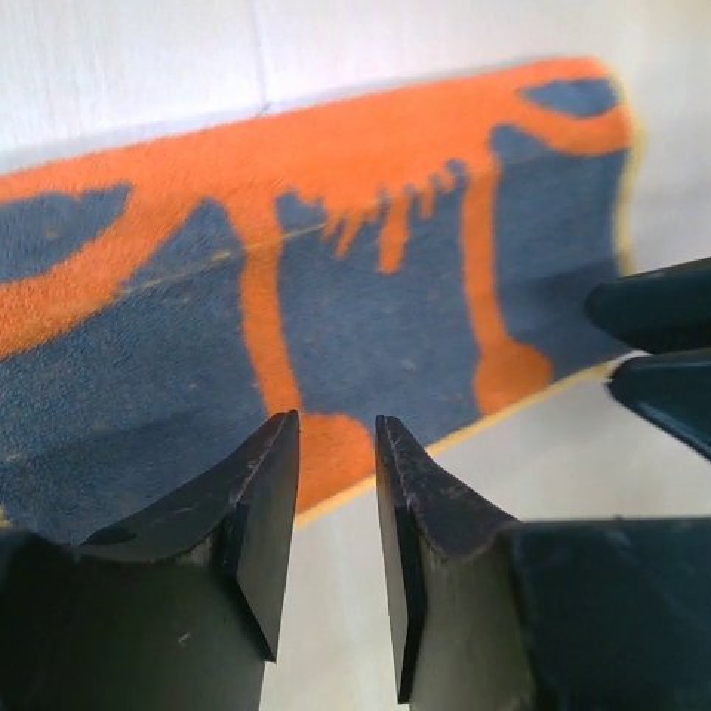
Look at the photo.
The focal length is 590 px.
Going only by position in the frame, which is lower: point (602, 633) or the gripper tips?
point (602, 633)
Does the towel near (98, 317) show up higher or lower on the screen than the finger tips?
higher
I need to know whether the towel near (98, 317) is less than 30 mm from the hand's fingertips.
no
